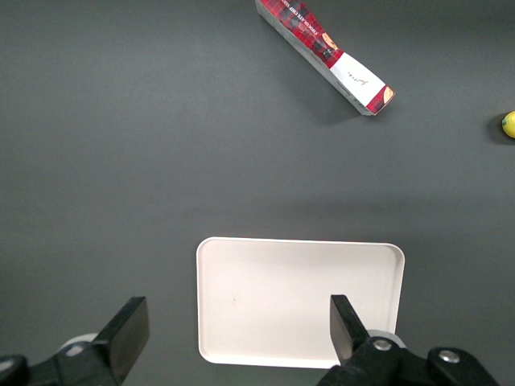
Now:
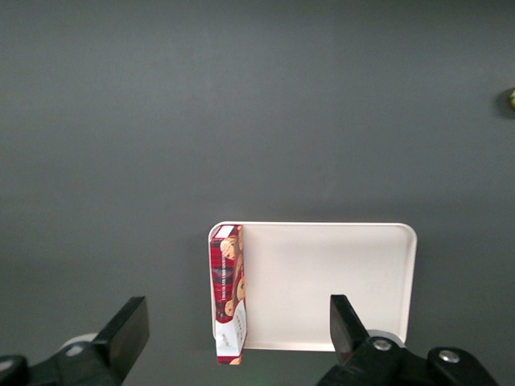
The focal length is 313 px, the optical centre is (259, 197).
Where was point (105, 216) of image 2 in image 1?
[92, 228]
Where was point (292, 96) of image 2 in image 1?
[285, 112]
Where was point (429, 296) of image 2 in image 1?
[416, 315]
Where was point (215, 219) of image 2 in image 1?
[203, 233]
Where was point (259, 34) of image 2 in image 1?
[253, 49]
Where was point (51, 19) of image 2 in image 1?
[39, 25]
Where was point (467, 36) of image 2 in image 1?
[460, 60]
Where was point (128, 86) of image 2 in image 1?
[118, 97]
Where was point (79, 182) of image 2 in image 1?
[65, 192]
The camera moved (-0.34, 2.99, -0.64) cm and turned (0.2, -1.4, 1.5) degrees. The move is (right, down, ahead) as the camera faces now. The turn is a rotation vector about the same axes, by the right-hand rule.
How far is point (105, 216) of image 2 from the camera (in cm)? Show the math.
Same point in image 1: (92, 228)
Lens distortion: small
Without the rotation = (92, 228) rotated by (-0.2, 1.4, -1.5) degrees = (103, 233)
Disparity in y = 233 - 216 = 17 px
Pixels from centre = 233 - 197 = 36 px
Depth = (focal length × move down - pixels from centre × move ahead) / disparity = (313 × 2.99 - 36 × (-0.64)) / 17 = (935.87 - (-23.04)) / 17 = 958.91 / 17 = 56.4 cm
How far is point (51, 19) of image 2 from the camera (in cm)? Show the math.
Same point in image 1: (39, 25)
Lens distortion: small
Without the rotation = (39, 25) rotated by (-0.2, 1.4, -1.5) degrees = (46, 35)
Disparity in y = 35 - 19 = 16 px
Pixels from centre = 35 - 197 = -162 px
Depth = (focal length × move down - pixels from centre × move ahead) / disparity = (313 × 2.99 - (-162) × (-0.64)) / 16 = (935.87 - 103.68) / 16 = 832.19 / 16 = 52.0 cm
